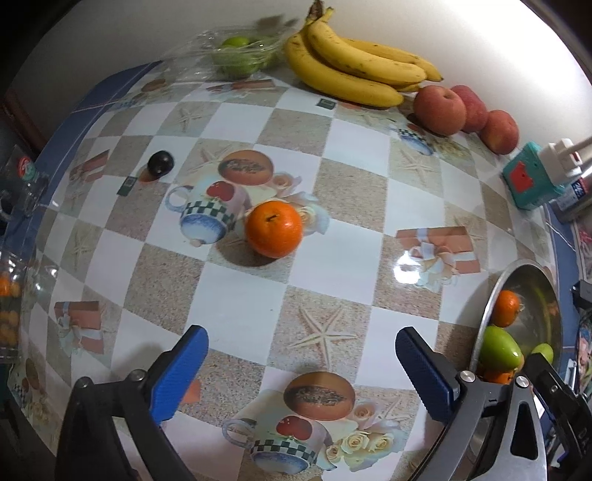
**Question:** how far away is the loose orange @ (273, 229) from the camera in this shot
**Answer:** 142 mm.

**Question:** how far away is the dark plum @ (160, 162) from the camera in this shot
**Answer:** 171 mm.

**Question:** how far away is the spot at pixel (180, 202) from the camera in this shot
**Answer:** 180 mm.

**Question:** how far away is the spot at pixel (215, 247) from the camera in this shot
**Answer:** 171 mm.

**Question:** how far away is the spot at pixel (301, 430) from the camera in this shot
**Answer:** 135 mm.

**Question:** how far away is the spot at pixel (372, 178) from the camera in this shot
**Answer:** 196 mm.

